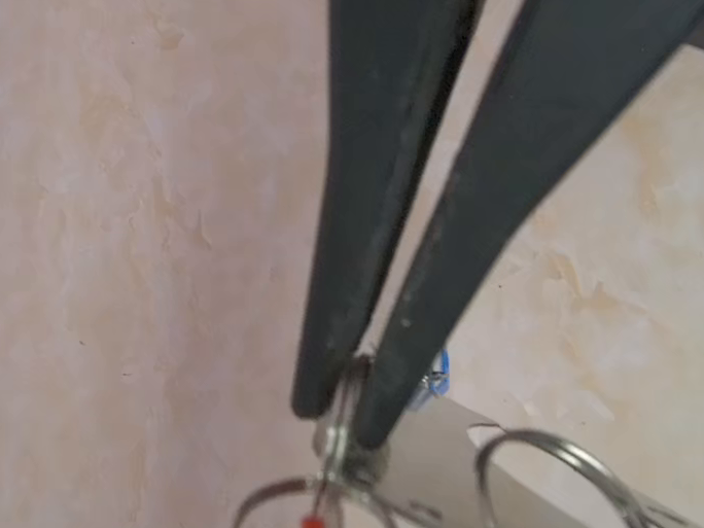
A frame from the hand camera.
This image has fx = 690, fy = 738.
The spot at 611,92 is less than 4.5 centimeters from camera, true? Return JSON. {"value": false}
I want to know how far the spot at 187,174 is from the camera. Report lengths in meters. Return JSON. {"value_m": 0.466}
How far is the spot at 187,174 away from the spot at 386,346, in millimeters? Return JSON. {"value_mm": 398}
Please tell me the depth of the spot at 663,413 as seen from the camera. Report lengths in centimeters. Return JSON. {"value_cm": 32.6}
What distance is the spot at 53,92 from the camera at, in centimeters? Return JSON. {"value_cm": 53.5}
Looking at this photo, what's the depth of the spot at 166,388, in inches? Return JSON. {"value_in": 17.5}
